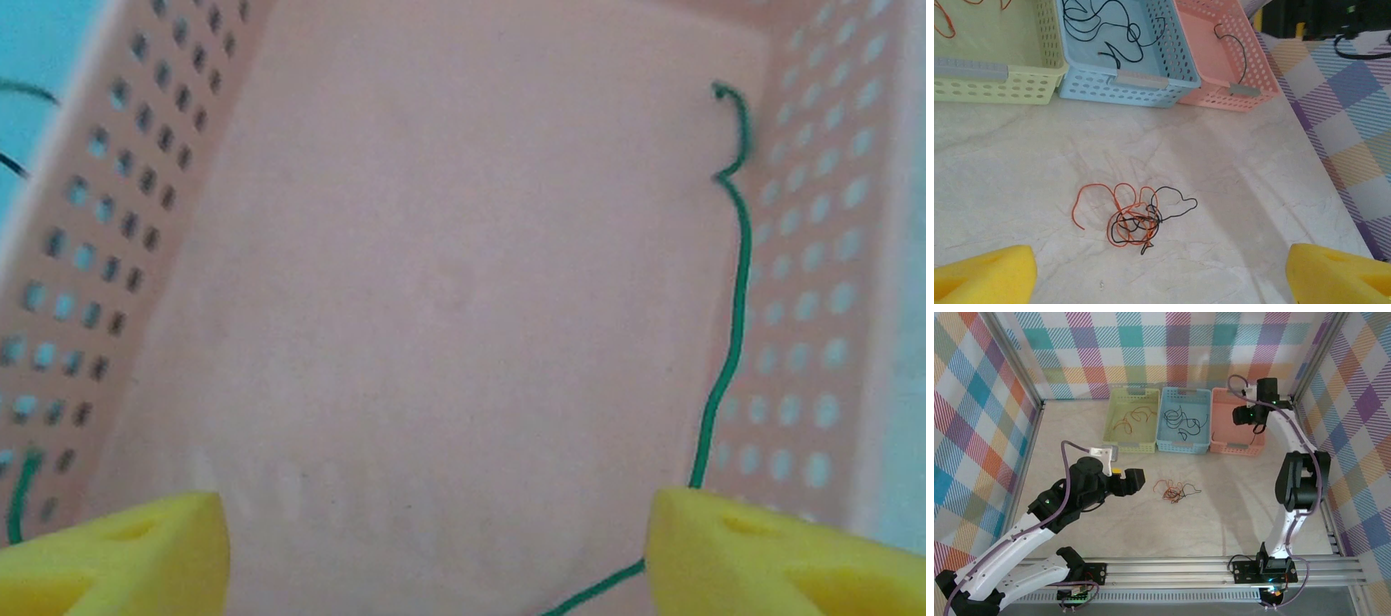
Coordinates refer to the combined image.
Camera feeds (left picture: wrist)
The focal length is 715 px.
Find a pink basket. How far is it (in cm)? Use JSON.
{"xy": [216, 112], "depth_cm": 25.6}
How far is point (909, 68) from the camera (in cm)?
18.4
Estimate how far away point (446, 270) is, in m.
0.254
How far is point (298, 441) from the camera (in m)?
0.241
